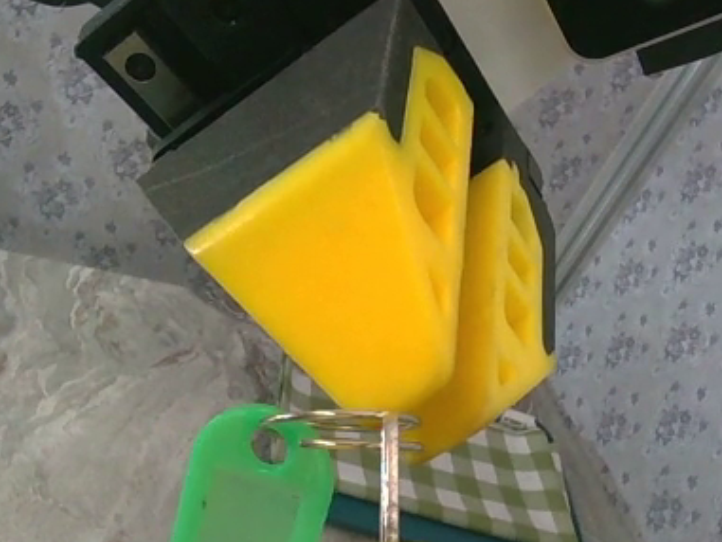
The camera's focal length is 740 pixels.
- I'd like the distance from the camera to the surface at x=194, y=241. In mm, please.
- 108 mm
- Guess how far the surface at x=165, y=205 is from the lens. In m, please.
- 0.122 m
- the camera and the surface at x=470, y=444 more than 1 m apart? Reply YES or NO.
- NO
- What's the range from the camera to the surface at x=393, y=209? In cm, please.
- 9.8 cm
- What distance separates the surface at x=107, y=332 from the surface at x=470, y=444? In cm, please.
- 36.4 cm
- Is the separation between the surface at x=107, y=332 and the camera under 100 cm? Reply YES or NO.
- YES
